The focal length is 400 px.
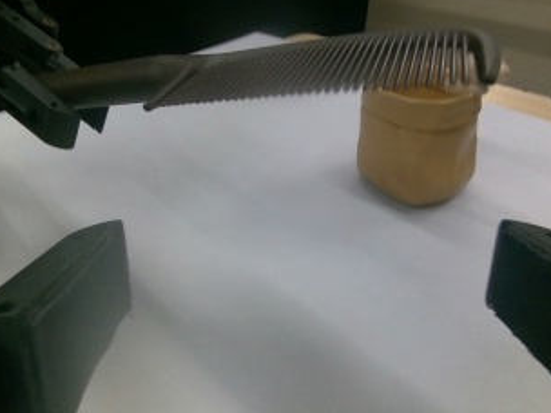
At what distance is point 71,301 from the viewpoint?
65 millimetres

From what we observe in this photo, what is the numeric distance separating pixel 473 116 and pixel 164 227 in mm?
219

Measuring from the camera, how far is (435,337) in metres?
0.201

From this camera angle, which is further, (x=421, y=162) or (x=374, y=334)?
(x=421, y=162)

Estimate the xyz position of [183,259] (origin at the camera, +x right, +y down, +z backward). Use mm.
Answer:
(-59, 35, -255)

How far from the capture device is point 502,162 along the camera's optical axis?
1.036 ft

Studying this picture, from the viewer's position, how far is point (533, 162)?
31.3 centimetres

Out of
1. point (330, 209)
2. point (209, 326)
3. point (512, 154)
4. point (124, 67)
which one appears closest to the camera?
point (124, 67)

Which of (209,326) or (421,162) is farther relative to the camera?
(421,162)

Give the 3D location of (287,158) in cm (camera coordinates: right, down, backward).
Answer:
(1.0, -4.1, -33.9)

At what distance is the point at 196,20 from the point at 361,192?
4.238 feet

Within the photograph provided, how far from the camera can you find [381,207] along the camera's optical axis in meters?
0.282

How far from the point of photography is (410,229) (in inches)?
10.35

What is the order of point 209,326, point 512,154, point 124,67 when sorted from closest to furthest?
point 124,67 < point 209,326 < point 512,154

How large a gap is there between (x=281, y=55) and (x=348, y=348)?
14.4 cm

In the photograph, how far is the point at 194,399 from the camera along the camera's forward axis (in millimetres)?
184

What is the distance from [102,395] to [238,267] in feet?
0.327

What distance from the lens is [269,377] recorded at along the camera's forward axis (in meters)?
0.190

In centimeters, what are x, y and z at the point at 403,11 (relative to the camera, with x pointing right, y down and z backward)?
(50.2, -76.7, -154.9)

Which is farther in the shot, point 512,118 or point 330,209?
point 512,118

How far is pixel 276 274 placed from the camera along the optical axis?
0.240 meters

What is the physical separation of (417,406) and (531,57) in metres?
1.472

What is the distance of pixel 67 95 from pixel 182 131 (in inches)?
8.13
